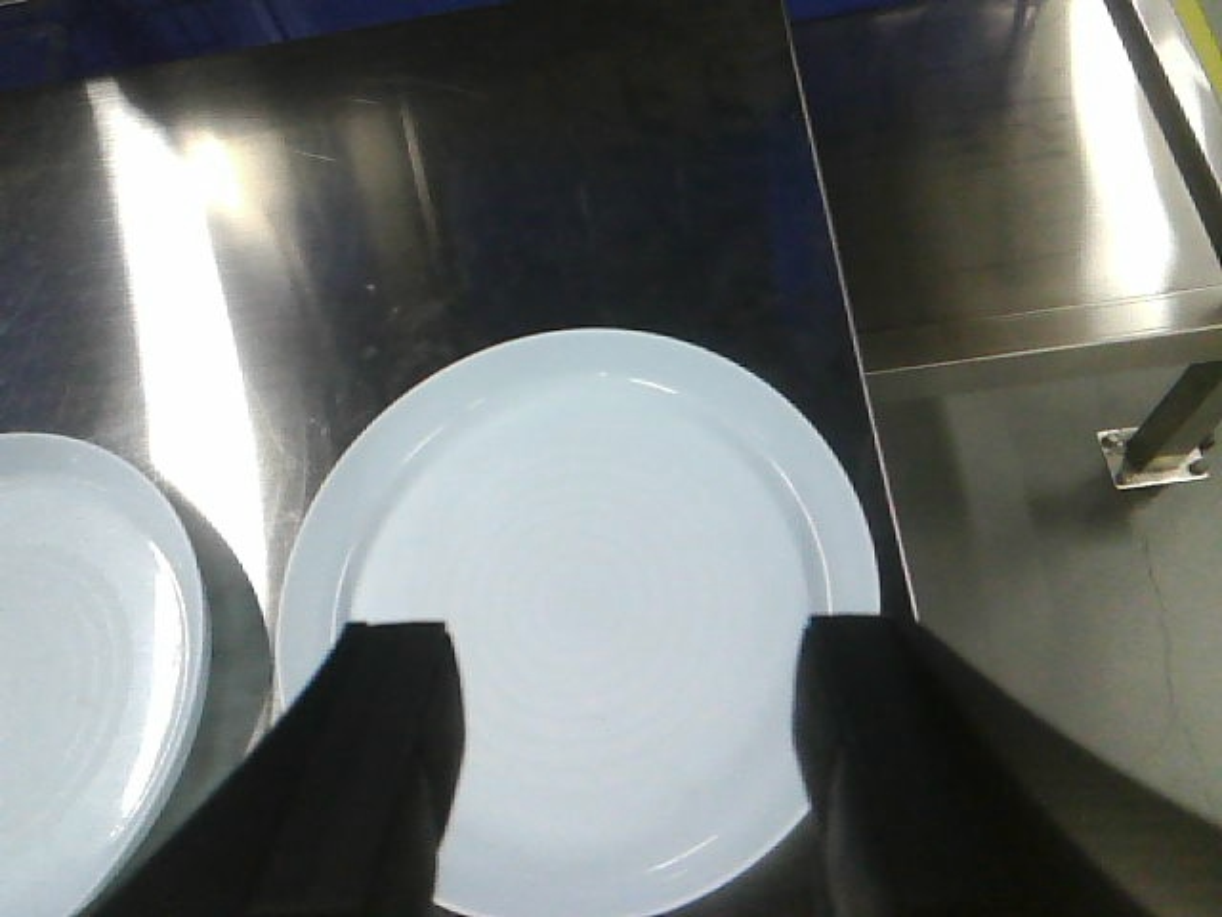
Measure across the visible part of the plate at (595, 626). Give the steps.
Physical size ≈ 18.4 cm
Edge pixels: (408, 394), (772, 847)
Apparent size = √((772 − 408)² + (847 − 394)²) = 581 px
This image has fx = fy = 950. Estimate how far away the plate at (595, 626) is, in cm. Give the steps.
Distance from the camera = focal length × physical size / apparent size = 950 × 18.4 / 581 = 30.1 cm
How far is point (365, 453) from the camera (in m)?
0.324
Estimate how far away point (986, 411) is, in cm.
119.6
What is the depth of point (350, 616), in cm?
31.3
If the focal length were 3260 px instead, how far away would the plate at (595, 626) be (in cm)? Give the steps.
Distance from the camera = focal length × physical size / apparent size = 3260 × 18.4 / 581 = 103.2 cm
